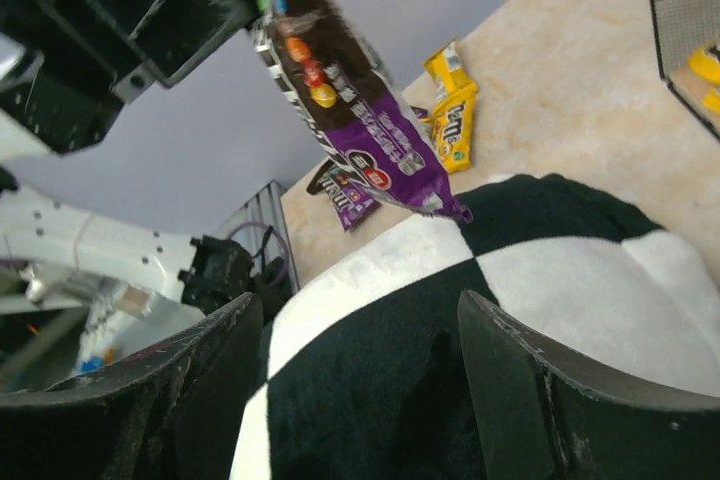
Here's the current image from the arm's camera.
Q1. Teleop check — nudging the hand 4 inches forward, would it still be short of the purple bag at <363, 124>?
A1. no

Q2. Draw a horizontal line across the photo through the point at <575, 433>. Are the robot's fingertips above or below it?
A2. In the photo, the robot's fingertips are above the point at <575, 433>.

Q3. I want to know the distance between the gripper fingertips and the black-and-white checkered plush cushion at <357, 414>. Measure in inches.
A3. That's about 3.9 inches.

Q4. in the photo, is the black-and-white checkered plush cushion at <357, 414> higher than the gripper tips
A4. No.

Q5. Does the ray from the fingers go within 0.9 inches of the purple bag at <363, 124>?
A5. no

